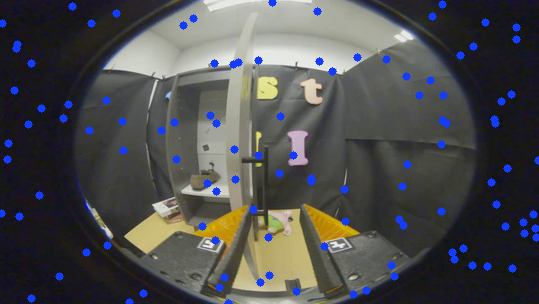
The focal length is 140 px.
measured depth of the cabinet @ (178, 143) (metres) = 0.525
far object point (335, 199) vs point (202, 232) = point (335, 199)
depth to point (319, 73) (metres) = 0.886
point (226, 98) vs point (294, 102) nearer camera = point (226, 98)
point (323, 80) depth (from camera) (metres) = 0.892
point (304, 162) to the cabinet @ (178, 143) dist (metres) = 0.808
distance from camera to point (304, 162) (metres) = 0.960
